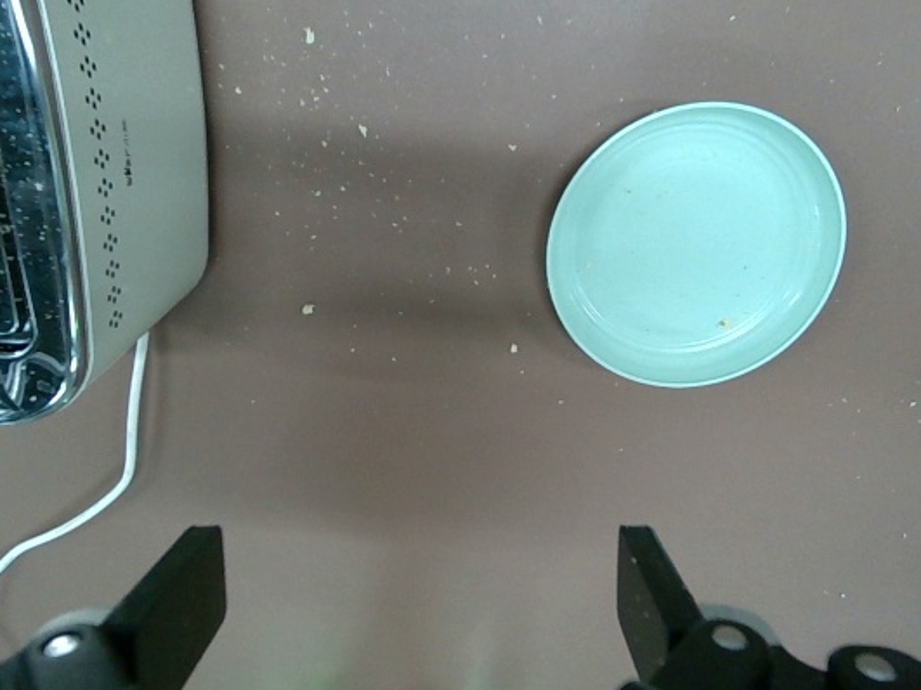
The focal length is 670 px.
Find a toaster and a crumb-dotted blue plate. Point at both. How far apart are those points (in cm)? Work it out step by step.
Toaster: pixel (56, 188), depth ~ 27.2 cm
Crumb-dotted blue plate: pixel (696, 236), depth ~ 46.4 cm
Offset in the image plane ~ 32.6 cm
Depth offset = 46.4 - 27.2 = 19.2 cm
Straight-line distance = sqrt(offset in the image plane**2 + depth offset**2) = sqrt(32.6**2 + 19.2**2) = 37.8 cm
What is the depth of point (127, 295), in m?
0.336
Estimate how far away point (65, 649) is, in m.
0.102
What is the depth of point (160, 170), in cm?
36.0
